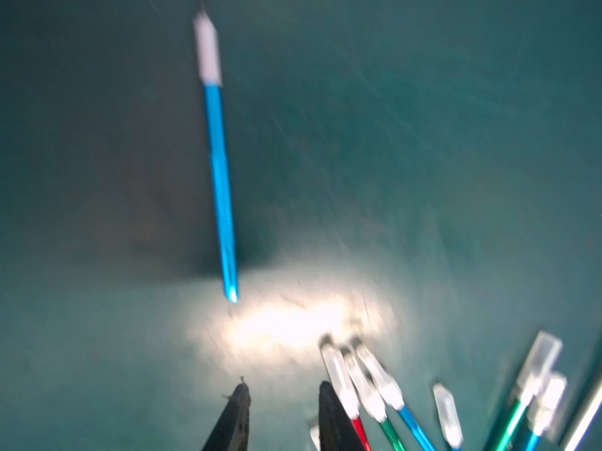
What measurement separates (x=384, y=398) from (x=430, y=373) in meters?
0.04

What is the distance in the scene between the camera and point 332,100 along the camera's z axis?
125 mm

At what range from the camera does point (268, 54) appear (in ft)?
0.38

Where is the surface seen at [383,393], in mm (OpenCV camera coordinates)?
(52, 101, 160)

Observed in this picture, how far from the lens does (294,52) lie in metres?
0.12

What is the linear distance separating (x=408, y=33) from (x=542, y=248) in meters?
0.15

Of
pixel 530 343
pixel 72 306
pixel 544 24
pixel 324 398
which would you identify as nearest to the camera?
pixel 324 398

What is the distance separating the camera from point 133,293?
122mm

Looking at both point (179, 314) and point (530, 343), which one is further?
point (530, 343)

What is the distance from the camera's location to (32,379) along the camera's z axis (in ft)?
0.39

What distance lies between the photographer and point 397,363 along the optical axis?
6.59 inches

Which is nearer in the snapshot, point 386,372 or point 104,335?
point 104,335

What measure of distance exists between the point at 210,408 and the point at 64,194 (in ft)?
0.44

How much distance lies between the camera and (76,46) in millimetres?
99

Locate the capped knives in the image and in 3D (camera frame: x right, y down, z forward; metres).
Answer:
(376,390), at (0.048, 0.099, 0.161)

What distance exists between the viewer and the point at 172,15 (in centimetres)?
10.5

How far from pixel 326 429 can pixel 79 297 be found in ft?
0.42

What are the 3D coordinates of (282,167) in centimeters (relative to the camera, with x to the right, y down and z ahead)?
(-1.0, -2.6, 12.6)
